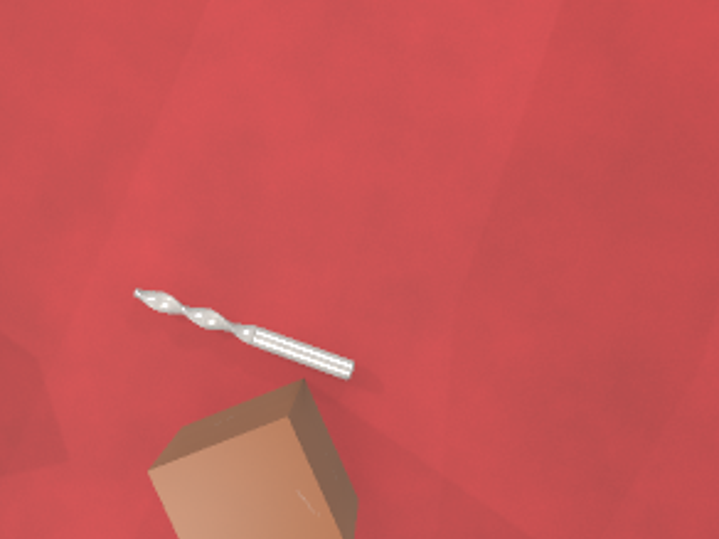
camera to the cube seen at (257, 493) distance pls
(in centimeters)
25.7 cm
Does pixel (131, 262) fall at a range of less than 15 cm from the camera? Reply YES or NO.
NO
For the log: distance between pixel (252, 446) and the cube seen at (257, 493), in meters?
0.014 m
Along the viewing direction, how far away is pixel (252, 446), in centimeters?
25.6 cm
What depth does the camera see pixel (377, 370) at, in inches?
11.7 in
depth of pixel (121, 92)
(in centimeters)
28.9 cm
